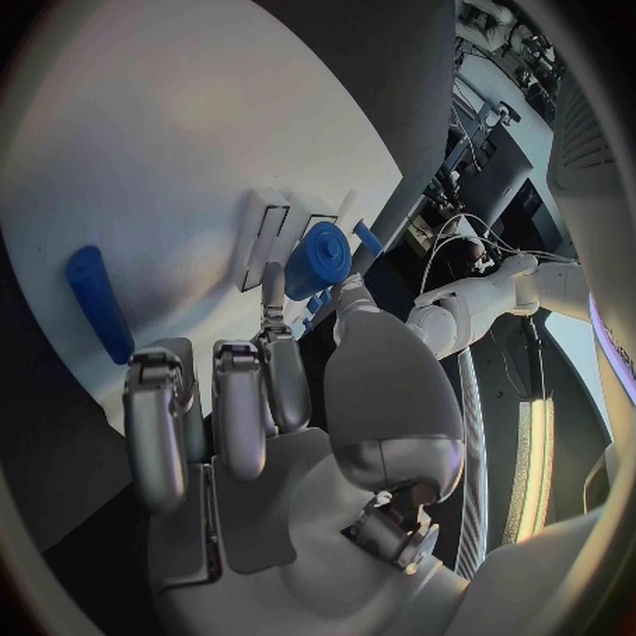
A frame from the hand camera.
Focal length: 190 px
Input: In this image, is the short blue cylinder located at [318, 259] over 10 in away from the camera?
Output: No
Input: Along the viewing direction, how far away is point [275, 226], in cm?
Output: Roughly 10.4 cm from the viewpoint.
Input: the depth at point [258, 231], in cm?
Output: Approximately 9.7 cm.
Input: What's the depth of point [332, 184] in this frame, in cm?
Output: Looks like 14.0 cm.
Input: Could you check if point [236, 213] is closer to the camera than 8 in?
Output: Yes
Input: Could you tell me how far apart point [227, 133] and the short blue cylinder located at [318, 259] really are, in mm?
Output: My estimate is 74 mm.
